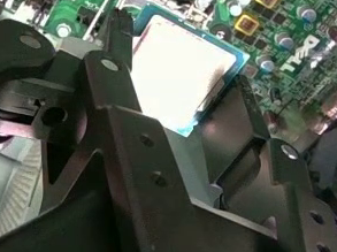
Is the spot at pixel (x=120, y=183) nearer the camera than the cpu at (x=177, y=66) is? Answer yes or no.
Yes
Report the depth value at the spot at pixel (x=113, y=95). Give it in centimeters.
9.9 cm
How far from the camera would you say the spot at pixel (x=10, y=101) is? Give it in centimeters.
10.1 cm
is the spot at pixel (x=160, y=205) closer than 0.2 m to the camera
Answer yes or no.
Yes
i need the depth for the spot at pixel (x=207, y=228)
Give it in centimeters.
8.7 cm
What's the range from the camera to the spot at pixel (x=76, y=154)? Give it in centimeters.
9.7 cm
